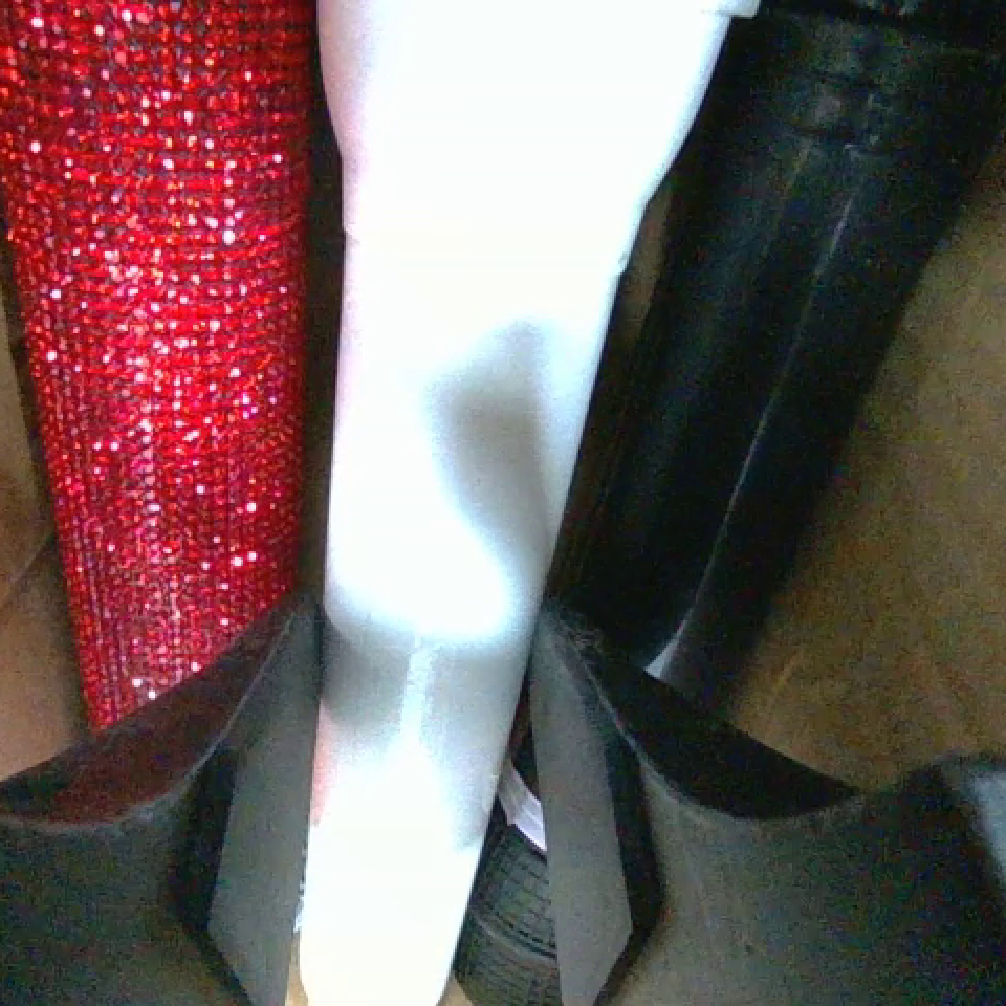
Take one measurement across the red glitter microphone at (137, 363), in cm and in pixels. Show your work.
Physical span ≈ 3.7 cm
Edge pixels: (32, 363), (300, 363)
Span in pixels = 300 − 32 = 268 px
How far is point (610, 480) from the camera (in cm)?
14.2
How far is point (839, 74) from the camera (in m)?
0.101
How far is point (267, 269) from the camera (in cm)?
12.4
